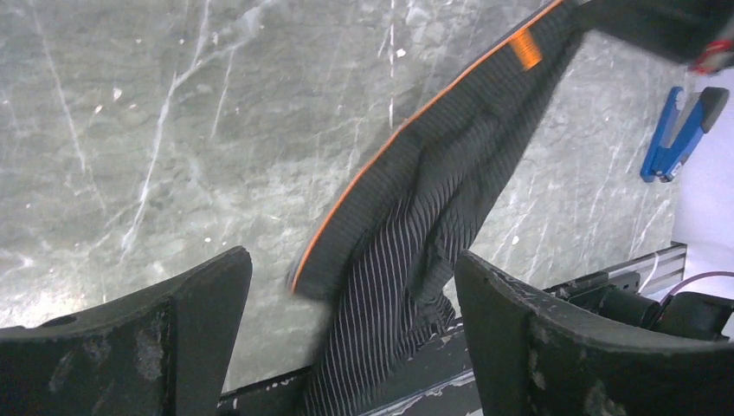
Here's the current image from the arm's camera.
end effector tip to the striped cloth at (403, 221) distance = 17.7 centimeters
